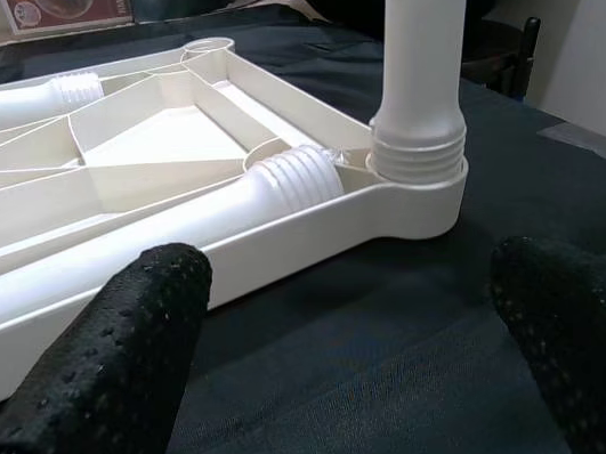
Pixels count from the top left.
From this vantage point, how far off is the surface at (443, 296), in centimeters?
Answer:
around 20.6 centimeters
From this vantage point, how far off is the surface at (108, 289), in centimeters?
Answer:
around 7.6 centimeters
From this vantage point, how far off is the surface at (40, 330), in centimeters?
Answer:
around 17.0 centimeters
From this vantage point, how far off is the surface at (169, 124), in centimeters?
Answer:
around 38.3 centimeters
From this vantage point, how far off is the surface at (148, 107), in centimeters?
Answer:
around 39.3 centimeters
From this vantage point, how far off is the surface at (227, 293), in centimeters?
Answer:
around 21.0 centimeters
